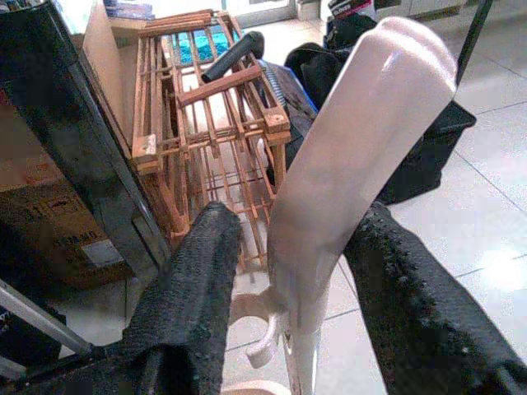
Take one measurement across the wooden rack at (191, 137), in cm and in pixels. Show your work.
True span ≈ 24.3 cm
Edge pixels: (133, 134), (285, 142)
Apparent span = sqrt((285 - 133)^2 + (142 - 134)^2) = 152 px
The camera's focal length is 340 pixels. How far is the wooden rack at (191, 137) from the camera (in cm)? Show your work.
Depth = focal length * true span / apparent span = 340 * 24.3 / 152 = 54.4 cm
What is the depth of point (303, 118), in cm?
82.1
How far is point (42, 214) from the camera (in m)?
0.666
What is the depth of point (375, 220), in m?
0.084
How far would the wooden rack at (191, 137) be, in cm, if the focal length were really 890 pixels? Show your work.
Depth = focal length * true span / apparent span = 890 * 24.3 / 152 = 142.3 cm
